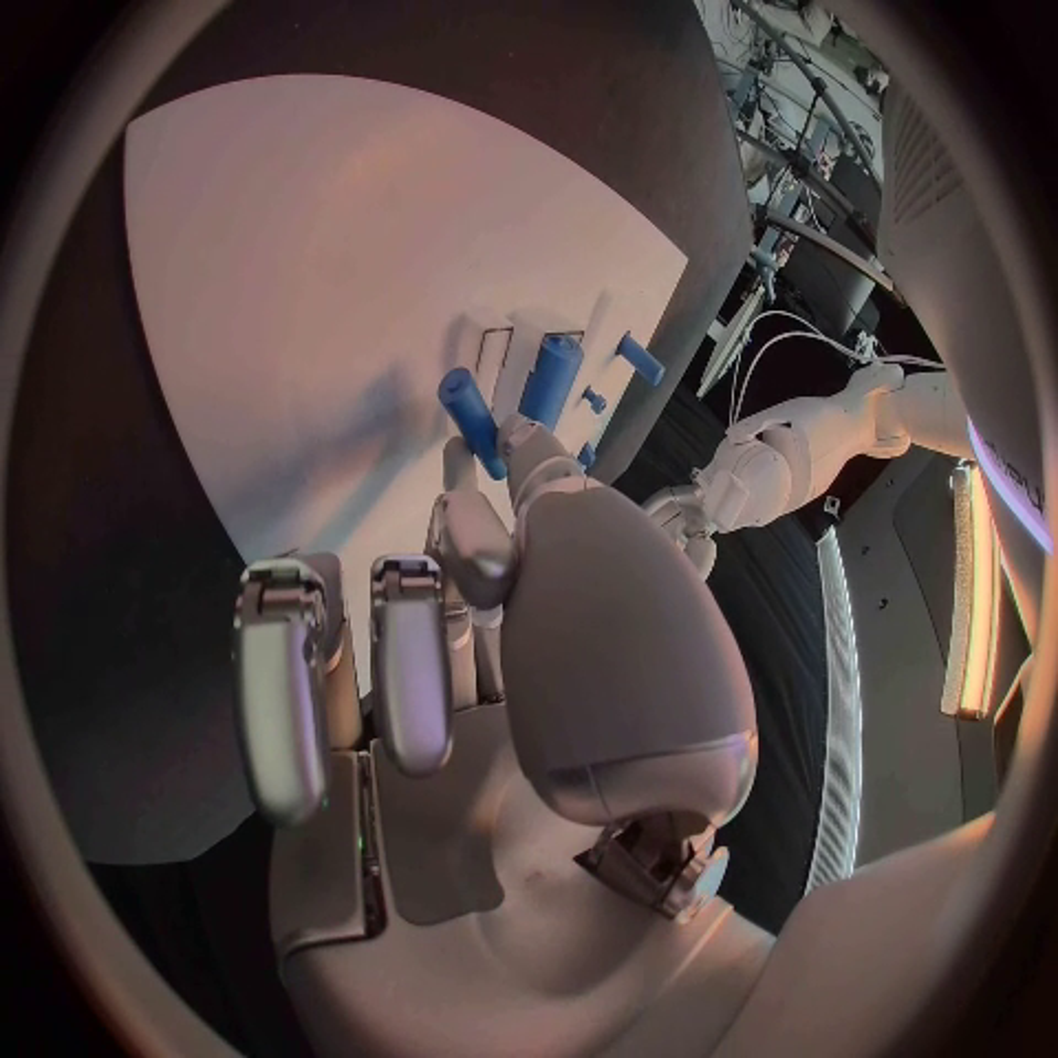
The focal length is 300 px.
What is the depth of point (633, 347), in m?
0.228
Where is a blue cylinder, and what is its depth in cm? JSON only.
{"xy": [560, 358], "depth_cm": 14.2}
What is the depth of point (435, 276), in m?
0.095
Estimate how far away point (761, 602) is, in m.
1.242
